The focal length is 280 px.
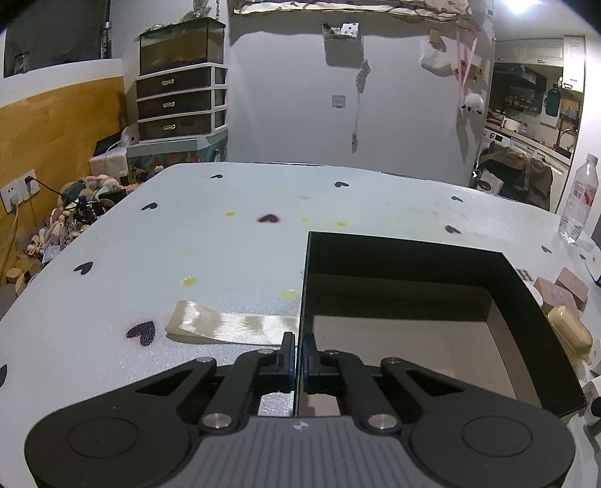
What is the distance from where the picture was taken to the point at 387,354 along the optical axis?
0.22 metres

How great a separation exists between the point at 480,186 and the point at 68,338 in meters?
1.45

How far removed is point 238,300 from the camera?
10.46 inches

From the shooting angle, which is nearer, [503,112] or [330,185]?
[330,185]

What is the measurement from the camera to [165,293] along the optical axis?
0.873 feet

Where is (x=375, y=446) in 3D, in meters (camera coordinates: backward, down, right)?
(-0.050, 0.037, 0.016)

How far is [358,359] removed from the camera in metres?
0.10

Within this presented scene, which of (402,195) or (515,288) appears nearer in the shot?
(515,288)

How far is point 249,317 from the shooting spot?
249 mm

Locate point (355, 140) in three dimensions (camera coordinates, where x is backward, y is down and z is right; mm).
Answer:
(-1093, -572, 236)

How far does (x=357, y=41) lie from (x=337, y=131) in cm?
42.2

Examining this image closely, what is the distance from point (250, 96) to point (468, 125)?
96.8 cm

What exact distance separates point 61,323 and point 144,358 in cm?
12.6

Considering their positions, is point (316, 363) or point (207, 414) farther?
point (316, 363)

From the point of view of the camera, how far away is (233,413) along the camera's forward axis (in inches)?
2.42

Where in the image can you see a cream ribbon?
(228, 325)

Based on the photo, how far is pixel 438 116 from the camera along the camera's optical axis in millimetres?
962

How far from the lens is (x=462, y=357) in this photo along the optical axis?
214mm

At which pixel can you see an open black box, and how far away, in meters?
(412,262), 0.248 meters
